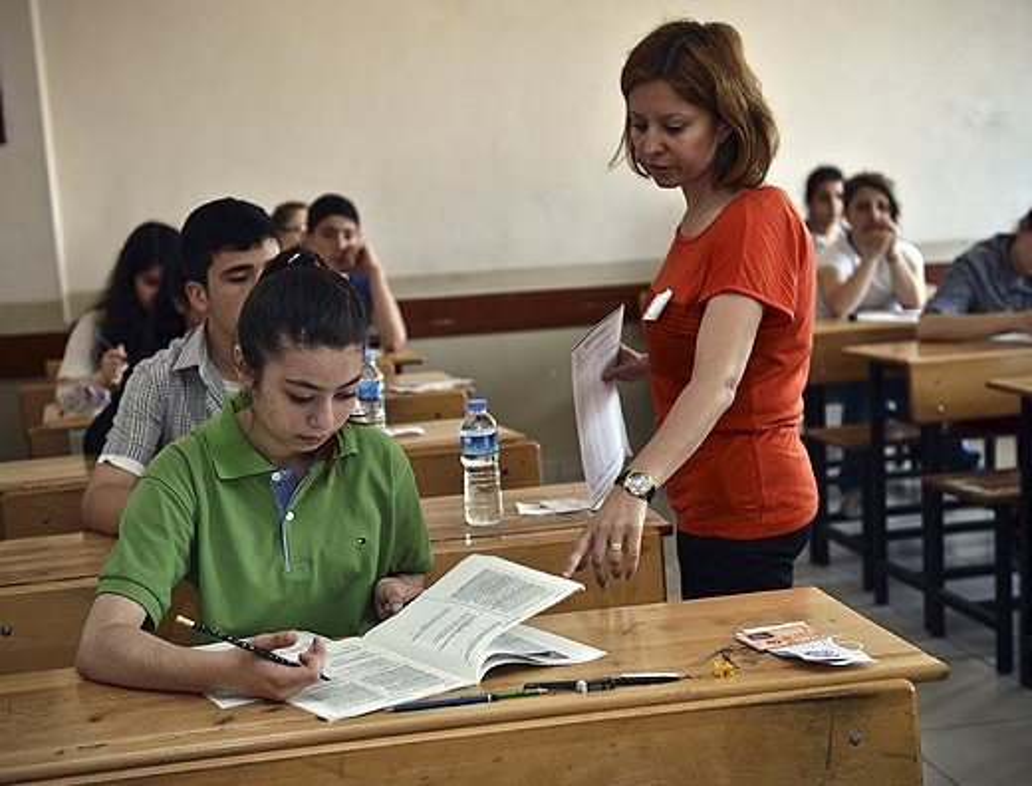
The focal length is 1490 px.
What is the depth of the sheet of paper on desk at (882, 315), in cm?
553.3
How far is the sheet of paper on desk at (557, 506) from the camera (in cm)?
263.5
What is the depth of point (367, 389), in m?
3.628
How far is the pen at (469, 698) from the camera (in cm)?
163.3
